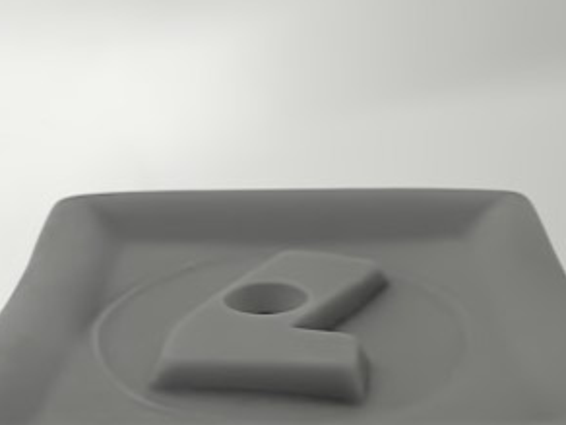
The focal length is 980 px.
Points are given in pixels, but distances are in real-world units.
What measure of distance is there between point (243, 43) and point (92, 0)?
3.8cm

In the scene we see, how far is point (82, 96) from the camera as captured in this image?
0.246 meters

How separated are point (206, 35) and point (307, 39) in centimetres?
2.5

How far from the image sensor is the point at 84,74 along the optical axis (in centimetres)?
24.4

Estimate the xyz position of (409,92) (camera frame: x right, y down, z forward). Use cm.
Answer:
(3.2, -3.0, 24.2)

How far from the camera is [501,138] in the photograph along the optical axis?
246 millimetres

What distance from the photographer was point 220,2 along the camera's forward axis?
23.7 centimetres

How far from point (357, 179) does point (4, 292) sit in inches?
3.87

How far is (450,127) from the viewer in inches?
9.65

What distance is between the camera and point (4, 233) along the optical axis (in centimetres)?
25.9

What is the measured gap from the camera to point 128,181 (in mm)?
253

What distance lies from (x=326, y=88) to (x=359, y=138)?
0.051ft

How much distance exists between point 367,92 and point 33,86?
83 mm

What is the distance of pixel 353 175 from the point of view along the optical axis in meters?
0.250

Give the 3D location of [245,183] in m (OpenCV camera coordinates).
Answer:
(-0.010, -0.008, 0.252)

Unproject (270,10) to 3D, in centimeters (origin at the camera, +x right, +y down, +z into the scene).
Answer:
(-0.3, -4.9, 23.7)

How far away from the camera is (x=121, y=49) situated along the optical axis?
241 mm
